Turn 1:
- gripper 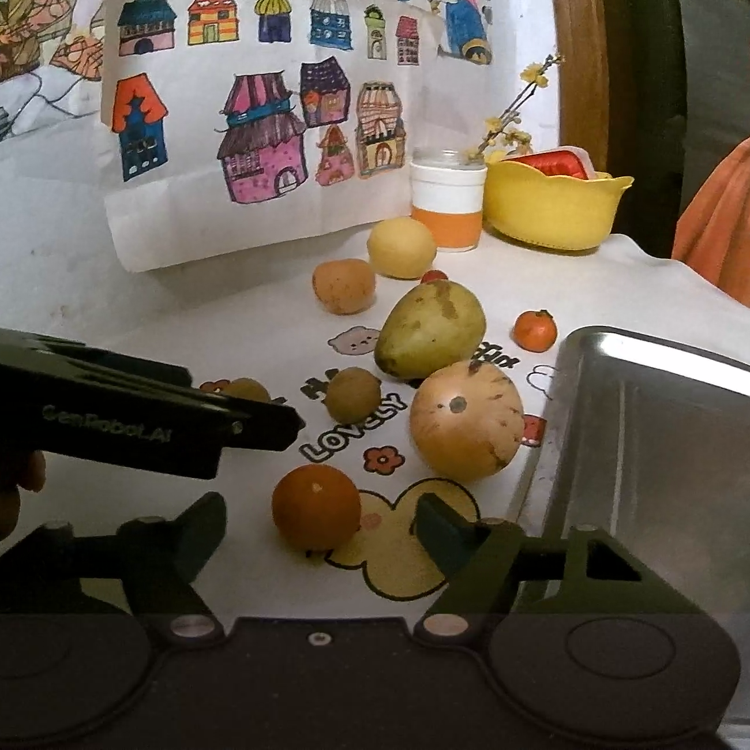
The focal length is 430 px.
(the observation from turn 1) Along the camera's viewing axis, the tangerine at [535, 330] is 25.6 centimeters out.
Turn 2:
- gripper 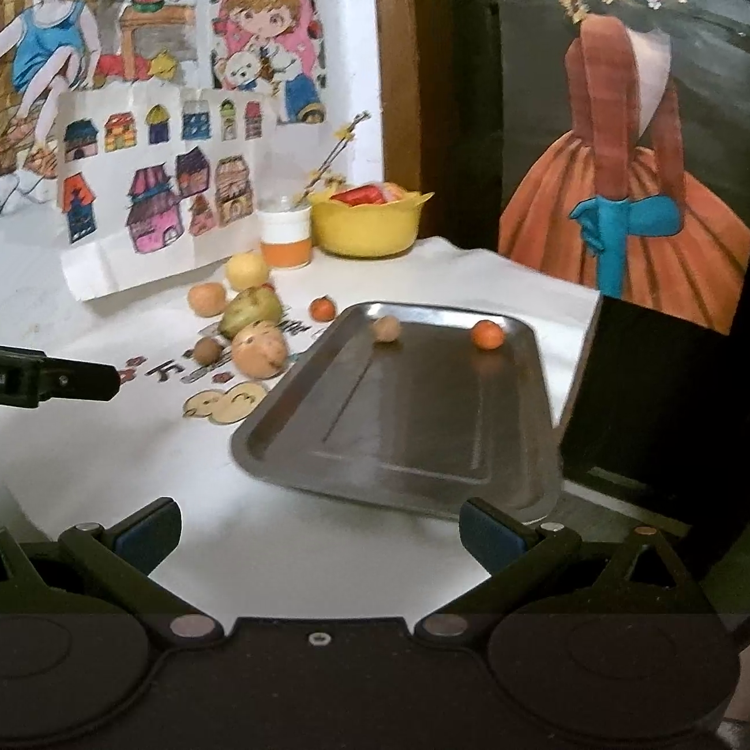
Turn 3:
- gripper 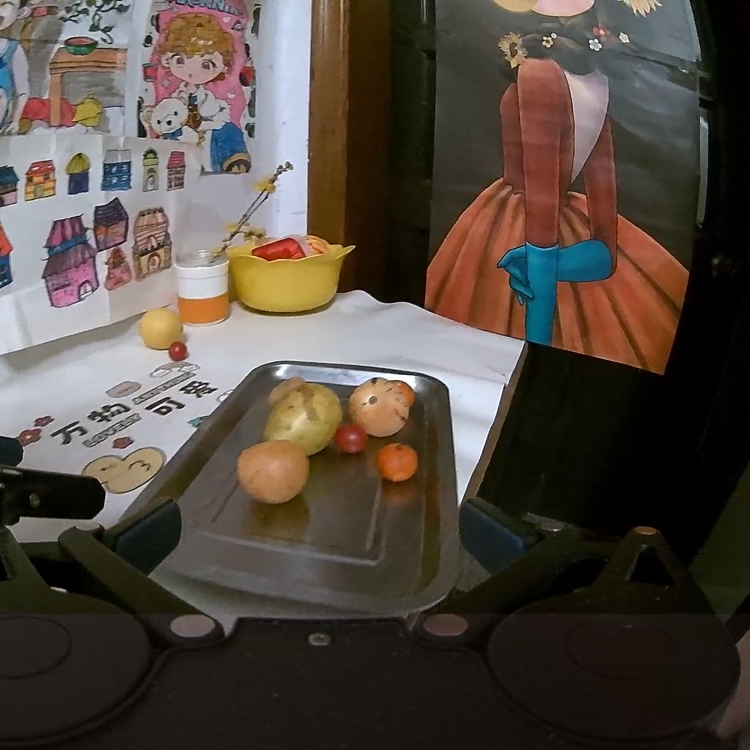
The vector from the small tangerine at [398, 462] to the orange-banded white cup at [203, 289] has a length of 43.2 centimeters.
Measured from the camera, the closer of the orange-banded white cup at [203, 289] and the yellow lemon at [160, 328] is the yellow lemon.
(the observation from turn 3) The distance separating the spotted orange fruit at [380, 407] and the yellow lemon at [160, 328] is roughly 32.3 centimeters.
